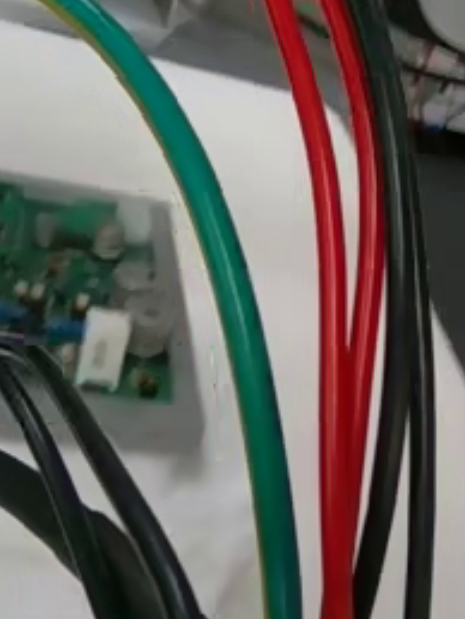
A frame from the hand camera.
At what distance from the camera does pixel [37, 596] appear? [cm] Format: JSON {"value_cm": 36.9}
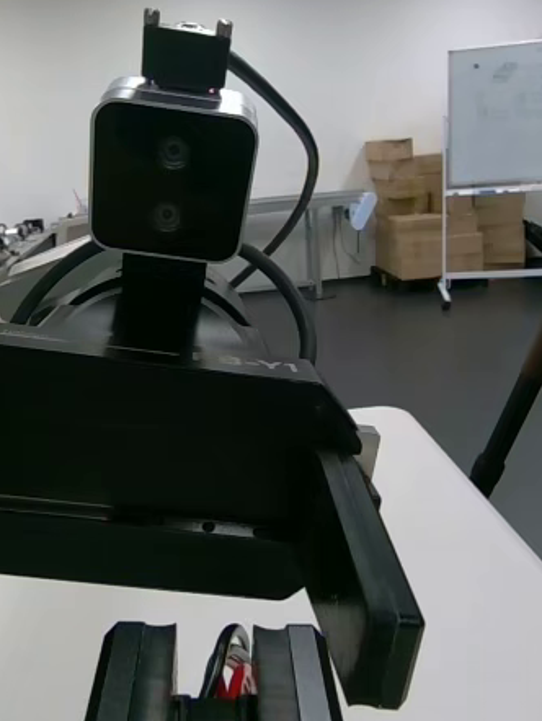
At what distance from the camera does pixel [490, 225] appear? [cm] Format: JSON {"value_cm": 518.6}
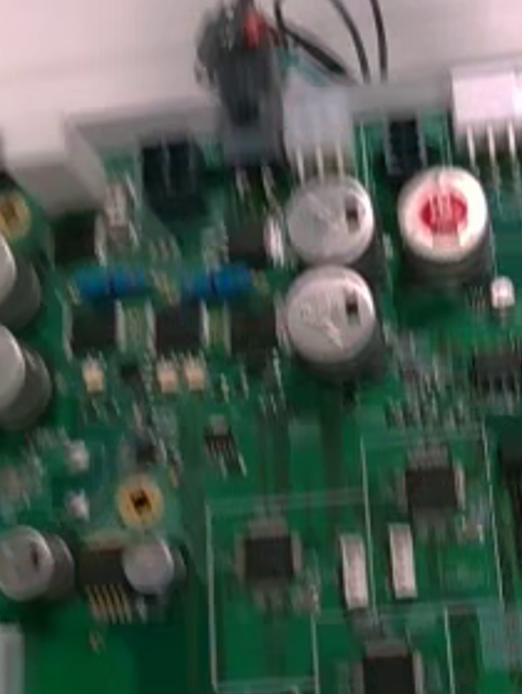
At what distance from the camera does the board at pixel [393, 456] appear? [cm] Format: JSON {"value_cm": 19.8}
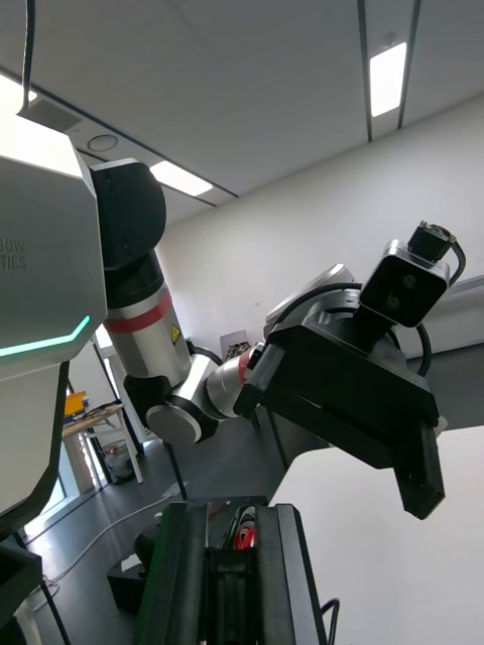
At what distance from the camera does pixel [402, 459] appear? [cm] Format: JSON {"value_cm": 23.9}
